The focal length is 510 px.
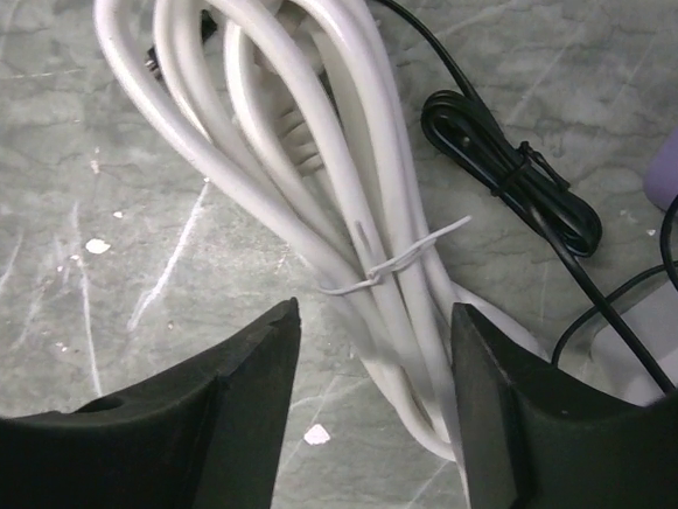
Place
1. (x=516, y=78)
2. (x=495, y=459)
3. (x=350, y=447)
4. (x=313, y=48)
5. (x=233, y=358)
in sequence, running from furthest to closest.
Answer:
(x=350, y=447) → (x=516, y=78) → (x=313, y=48) → (x=233, y=358) → (x=495, y=459)

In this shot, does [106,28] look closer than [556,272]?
Yes

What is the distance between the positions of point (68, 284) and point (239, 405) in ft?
0.432

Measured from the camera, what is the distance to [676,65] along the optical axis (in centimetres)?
13.7

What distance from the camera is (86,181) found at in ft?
0.599

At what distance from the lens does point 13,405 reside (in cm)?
22.0

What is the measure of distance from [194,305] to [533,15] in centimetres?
14.8

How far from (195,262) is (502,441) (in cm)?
13.7

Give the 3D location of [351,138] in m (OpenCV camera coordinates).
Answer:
(0.004, -0.030, 0.133)

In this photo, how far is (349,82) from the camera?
124 millimetres

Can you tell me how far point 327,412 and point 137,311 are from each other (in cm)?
8.0

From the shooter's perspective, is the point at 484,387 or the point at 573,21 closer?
the point at 484,387

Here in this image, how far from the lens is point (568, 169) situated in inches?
5.96

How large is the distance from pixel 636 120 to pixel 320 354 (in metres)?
0.131

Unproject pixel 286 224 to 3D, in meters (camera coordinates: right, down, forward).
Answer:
(-0.013, -0.008, 0.135)

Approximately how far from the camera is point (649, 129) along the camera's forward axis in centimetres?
14.4

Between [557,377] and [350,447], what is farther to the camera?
[350,447]

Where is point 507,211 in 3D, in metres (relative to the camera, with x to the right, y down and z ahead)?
(0.055, -0.014, 0.160)

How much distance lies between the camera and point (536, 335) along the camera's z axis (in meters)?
0.170

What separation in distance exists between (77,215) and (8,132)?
0.112 ft

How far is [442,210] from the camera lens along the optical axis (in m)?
0.163

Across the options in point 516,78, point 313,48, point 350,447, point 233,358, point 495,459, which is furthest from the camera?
point 350,447

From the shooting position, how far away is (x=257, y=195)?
0.132m
